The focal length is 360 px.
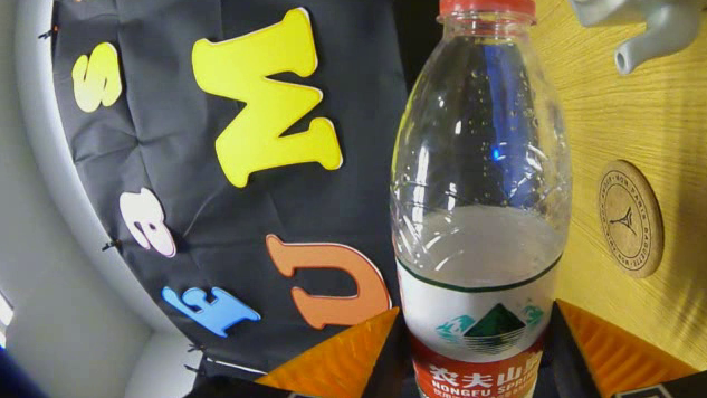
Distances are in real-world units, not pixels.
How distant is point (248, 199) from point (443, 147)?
25.54 inches

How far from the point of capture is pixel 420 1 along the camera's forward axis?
47.3cm

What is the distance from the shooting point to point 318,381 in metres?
0.094

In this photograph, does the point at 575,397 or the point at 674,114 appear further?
the point at 674,114

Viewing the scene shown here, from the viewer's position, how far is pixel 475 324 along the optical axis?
0.096 meters

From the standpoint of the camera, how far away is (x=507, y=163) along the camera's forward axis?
84 mm

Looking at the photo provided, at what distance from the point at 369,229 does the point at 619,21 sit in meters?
0.573

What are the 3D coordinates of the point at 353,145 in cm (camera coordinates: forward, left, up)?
(57.5, 0.2, 9.6)

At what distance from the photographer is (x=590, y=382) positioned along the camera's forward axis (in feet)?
0.225

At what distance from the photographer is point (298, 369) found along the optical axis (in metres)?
0.101

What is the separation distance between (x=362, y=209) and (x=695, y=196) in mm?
524

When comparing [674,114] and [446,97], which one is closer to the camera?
[446,97]

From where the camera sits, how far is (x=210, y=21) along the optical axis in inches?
22.76

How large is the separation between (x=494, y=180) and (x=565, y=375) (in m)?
0.075

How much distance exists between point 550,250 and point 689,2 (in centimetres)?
9.4

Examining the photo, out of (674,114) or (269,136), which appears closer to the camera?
(674,114)

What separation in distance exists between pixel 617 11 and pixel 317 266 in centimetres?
68.7

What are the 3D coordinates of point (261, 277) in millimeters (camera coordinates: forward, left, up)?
(774, 216, -198)

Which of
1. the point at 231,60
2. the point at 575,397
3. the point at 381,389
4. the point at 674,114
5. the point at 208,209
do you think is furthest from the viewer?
the point at 208,209

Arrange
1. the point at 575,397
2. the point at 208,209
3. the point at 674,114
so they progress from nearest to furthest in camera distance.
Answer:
1. the point at 575,397
2. the point at 674,114
3. the point at 208,209

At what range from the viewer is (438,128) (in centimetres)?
9.0

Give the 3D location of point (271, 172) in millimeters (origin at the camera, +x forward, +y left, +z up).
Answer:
(646, 152, 50)

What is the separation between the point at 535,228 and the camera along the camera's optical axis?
0.283 ft
